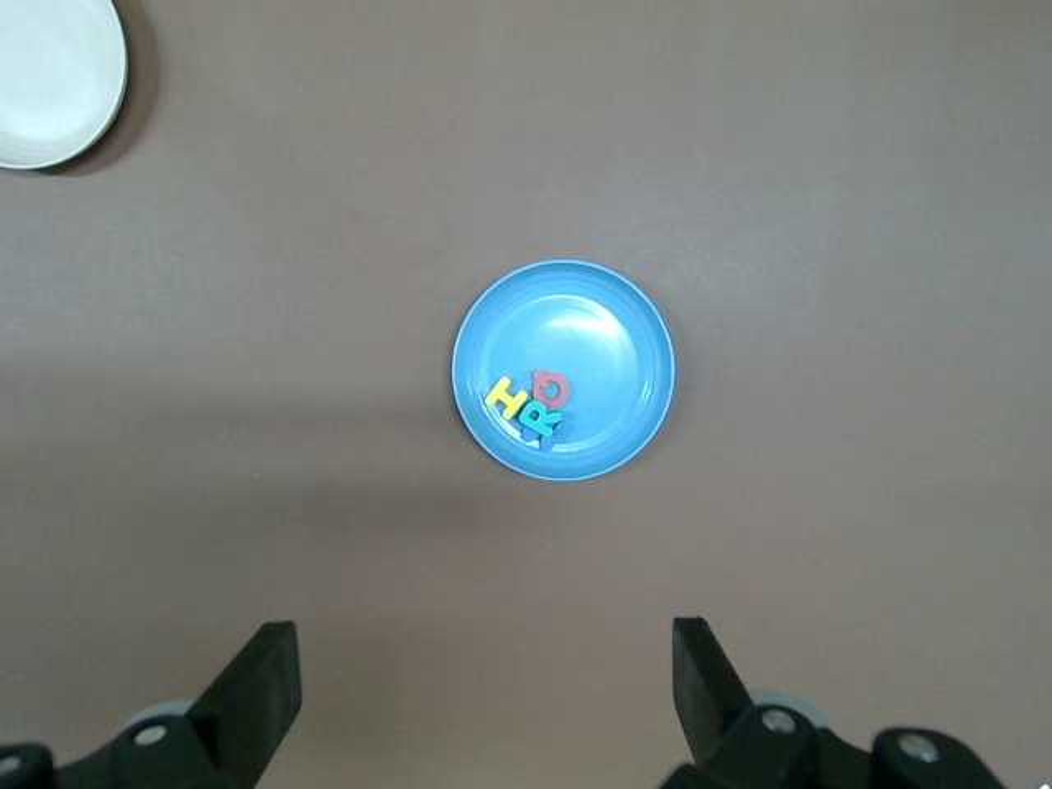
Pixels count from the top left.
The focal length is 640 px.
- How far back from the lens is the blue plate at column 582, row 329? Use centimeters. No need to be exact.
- 58cm
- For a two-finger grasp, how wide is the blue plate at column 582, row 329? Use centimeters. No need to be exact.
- 20cm
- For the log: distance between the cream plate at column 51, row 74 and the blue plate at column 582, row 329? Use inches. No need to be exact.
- 21in
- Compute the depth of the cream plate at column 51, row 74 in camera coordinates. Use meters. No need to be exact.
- 0.57m
